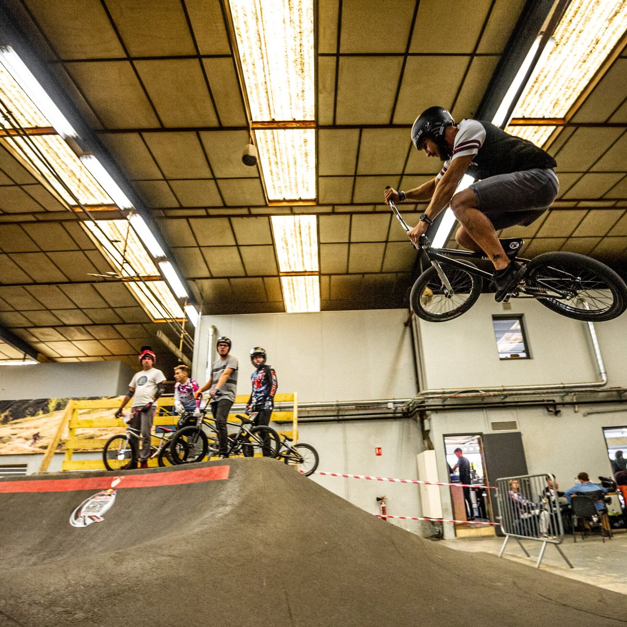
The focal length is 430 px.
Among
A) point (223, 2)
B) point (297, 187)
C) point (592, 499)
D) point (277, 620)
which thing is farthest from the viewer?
point (297, 187)

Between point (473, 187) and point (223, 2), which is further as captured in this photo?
point (223, 2)

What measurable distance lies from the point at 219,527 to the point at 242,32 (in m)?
6.96

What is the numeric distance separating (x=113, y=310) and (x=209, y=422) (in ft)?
27.9

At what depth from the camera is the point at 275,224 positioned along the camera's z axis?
10930mm

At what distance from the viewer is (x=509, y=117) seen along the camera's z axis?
25.4 feet

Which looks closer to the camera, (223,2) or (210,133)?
(223,2)

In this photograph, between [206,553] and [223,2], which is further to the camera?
[223,2]

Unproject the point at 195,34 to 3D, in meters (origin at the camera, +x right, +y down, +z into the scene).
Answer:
(-1.85, -4.39, 6.73)

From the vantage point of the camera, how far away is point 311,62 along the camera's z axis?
7176 millimetres

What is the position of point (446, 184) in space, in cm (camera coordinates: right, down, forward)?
(90, -87, 291)

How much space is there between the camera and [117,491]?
4539 mm

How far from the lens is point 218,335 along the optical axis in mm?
13102

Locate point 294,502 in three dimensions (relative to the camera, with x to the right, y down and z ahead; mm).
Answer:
(-184, 1818, 4121)

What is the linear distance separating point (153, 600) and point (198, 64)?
764cm

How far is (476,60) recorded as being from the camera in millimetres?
7273

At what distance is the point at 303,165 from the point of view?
927 cm

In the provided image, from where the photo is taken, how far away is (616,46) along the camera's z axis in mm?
6934

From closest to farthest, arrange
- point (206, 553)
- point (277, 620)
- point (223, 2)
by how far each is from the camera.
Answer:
point (277, 620), point (206, 553), point (223, 2)

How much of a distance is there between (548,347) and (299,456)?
340 inches

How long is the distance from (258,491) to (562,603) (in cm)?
248

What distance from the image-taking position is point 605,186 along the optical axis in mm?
9883

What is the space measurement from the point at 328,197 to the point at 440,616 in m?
8.85
